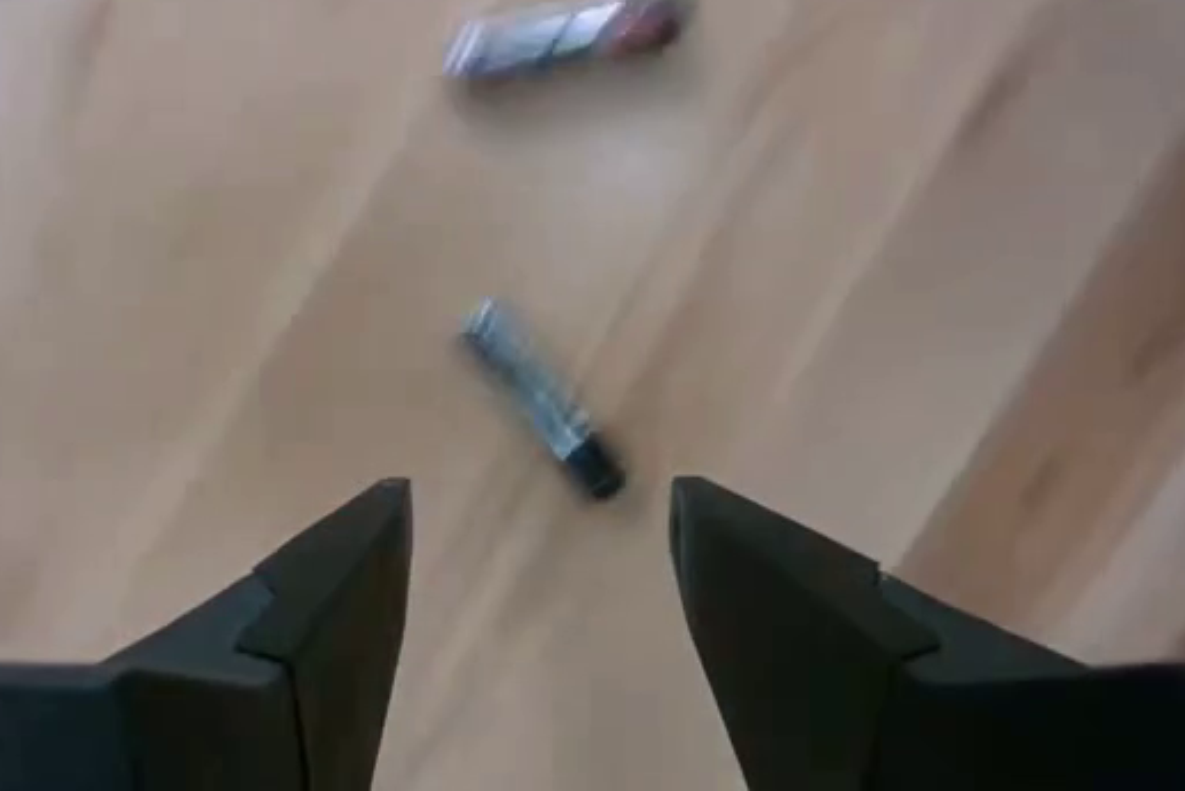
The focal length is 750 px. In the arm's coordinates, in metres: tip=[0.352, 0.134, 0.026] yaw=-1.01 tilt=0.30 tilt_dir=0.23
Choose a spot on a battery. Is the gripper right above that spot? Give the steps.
Battery: pixel (620, 24)
Where the gripper would land: (516, 466)
Offset right in the image: about 0.020 m
Offset up in the image: about 0.085 m
Image right, in the arm's axes = (cos(yaw), sin(yaw)) = (cos(-1.01), sin(-1.01)) = (0.532, -0.847)
Image up, in the arm's axes = (-sin(yaw), cos(yaw)) = (0.847, 0.532)
Move = offset right * image right + offset up * image up = 0.020 * (0.532, -0.847) + 0.085 * (0.847, 0.532) = (0.083, 0.028) m
New position = tip + move = (0.352, 0.134) + (0.083, 0.028) = (0.435, 0.162) m
Length of the move = sqrt(0.083^2 + 0.028^2) = 0.088 m
Lined up (within 0.02 m)? 0.088 >= 0.02, so no
